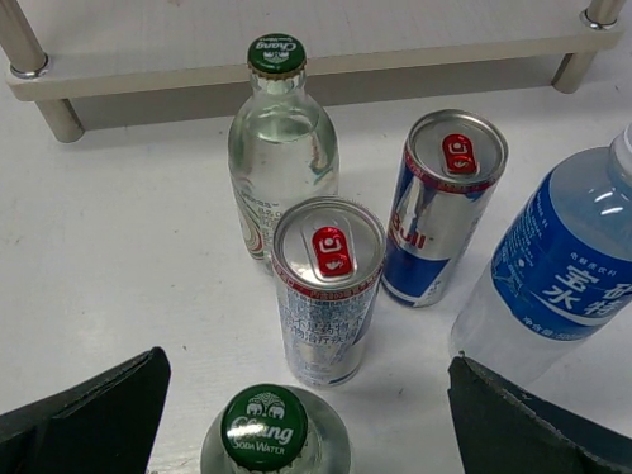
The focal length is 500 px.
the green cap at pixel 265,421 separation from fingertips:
0.8 inches
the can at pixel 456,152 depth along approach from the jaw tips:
5.5 inches
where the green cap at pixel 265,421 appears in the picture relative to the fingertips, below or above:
Below
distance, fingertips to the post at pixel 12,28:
14.0 inches
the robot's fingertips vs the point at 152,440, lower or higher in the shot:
Higher
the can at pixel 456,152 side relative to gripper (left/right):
Right
